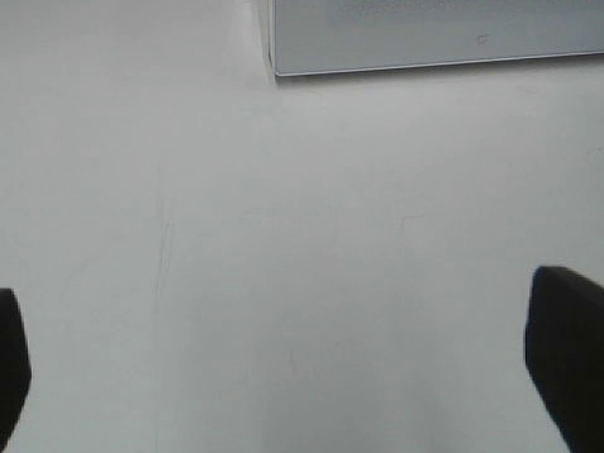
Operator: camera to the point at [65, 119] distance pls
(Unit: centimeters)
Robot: 51 cm or so.
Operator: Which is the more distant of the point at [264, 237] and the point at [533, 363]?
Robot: The point at [264, 237] is further.
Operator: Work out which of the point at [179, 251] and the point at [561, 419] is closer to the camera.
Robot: The point at [561, 419] is nearer.
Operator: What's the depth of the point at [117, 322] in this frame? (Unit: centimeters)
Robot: Roughly 40 cm.
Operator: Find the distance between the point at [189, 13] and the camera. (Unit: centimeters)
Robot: Close to 59 cm.
